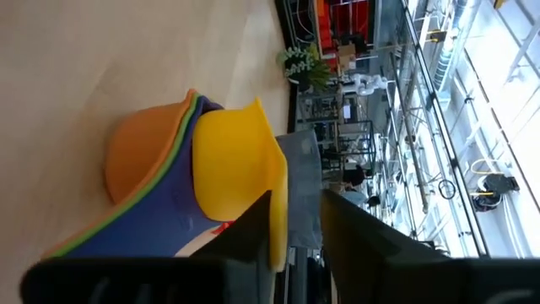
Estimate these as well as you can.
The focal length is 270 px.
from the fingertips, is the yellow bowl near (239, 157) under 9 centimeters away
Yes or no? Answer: yes
